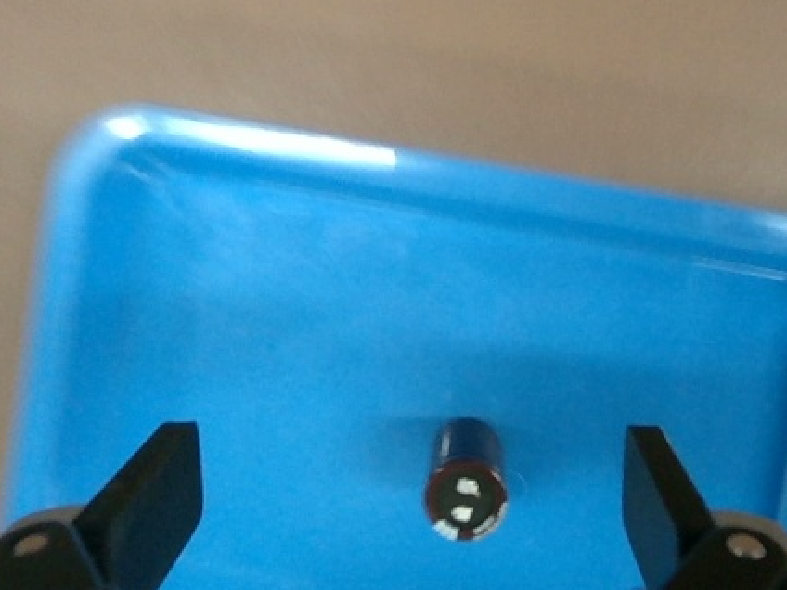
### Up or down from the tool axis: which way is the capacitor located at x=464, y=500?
For pointing at the capacitor located at x=464, y=500, the required vertical shift in the gripper frame is down.

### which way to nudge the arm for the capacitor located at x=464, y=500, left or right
The answer is right.

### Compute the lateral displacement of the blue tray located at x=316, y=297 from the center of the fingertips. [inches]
1.9 inches to the left to line up with the blue tray located at x=316, y=297.

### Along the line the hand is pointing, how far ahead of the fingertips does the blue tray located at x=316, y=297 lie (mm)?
Approx. 136 millimeters.

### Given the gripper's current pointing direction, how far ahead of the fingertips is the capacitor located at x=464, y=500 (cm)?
Around 8.4 centimeters to go.

